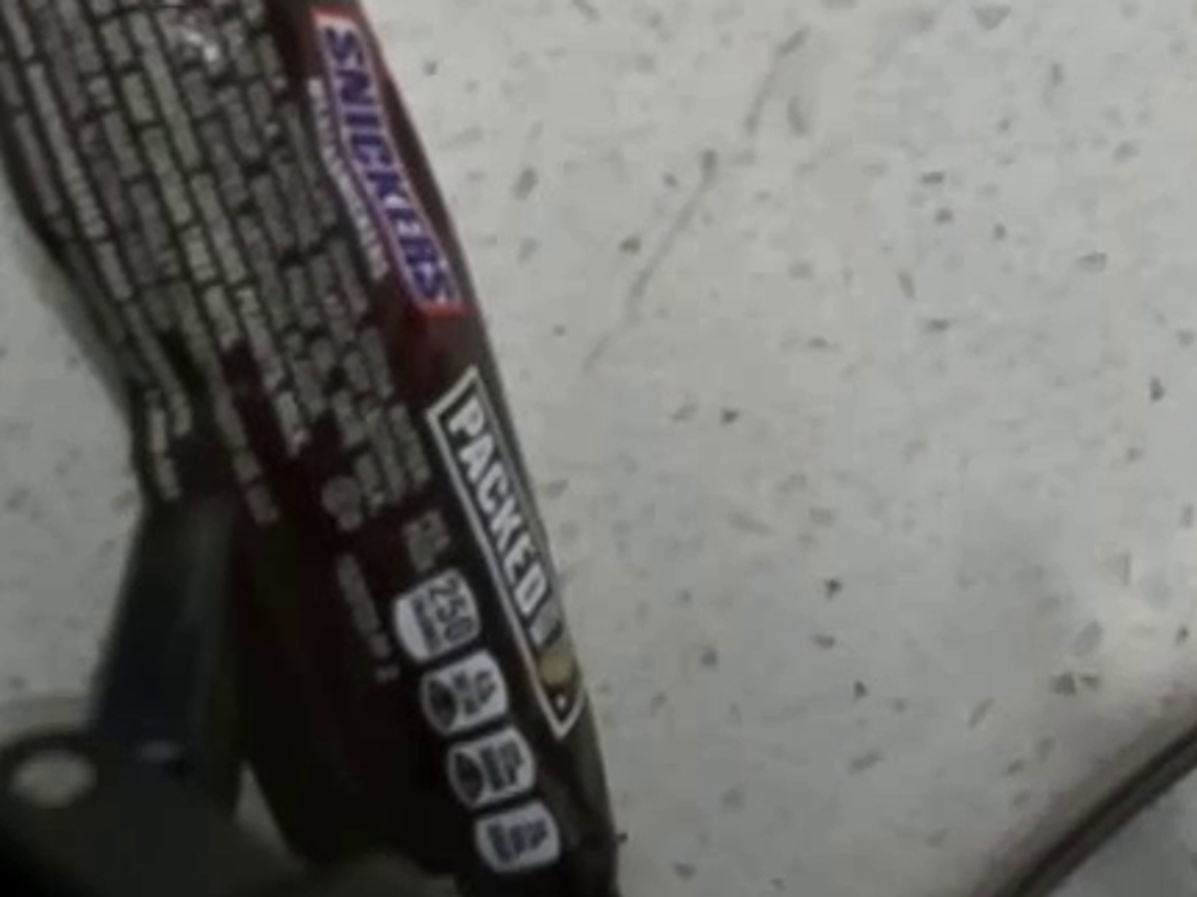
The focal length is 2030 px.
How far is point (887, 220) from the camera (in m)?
0.21
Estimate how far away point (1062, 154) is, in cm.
20.6
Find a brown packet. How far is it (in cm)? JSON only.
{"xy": [156, 20], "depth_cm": 17.3}
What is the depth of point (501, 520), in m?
0.19
